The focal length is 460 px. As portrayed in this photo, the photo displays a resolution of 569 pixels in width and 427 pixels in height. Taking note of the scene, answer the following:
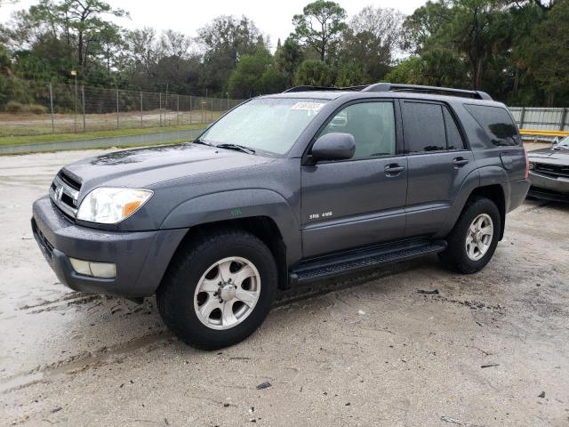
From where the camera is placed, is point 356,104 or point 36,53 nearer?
point 356,104

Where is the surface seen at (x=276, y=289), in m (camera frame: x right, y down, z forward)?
(-0.06, 0.55, 3.36)

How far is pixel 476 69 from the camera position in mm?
40938

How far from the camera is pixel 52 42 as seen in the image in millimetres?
53688

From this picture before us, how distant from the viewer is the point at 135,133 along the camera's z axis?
928 inches

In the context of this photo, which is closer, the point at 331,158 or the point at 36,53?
the point at 331,158

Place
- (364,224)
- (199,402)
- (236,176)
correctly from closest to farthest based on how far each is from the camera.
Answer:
(199,402) < (236,176) < (364,224)

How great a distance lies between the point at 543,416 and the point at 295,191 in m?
2.03

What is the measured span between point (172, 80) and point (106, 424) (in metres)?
82.9

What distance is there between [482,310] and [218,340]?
2293 millimetres

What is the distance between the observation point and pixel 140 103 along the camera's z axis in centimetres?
2559

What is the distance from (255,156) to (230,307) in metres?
1.13

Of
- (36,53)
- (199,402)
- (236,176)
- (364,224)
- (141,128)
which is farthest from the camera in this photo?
(36,53)

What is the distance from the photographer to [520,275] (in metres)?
4.88

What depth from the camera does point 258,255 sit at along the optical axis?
10.4 feet

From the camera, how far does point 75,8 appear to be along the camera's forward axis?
5638 cm

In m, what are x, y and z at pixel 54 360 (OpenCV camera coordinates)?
(-1.49, 0.95, 3.00)

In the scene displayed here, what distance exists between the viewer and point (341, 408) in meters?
2.62

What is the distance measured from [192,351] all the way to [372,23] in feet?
262

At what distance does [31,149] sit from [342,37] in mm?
63068

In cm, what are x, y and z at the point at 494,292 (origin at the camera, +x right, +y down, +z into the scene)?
(200, 75, 440)

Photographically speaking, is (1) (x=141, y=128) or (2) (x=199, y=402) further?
(1) (x=141, y=128)

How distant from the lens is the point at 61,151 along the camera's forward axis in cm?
1628
